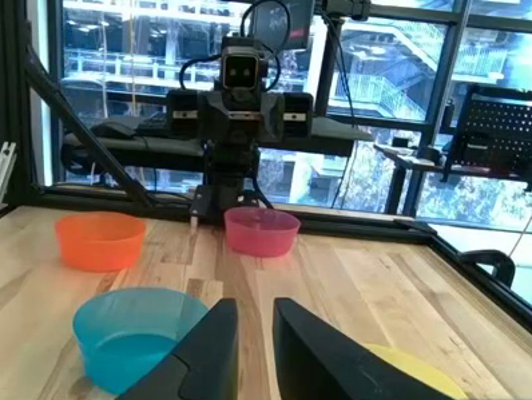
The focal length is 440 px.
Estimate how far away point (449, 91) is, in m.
3.447
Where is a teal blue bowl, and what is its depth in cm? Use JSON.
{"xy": [135, 320], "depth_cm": 41.1}
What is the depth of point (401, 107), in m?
3.468
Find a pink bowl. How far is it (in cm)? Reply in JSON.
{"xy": [272, 236], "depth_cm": 64.2}
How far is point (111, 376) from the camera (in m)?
0.346
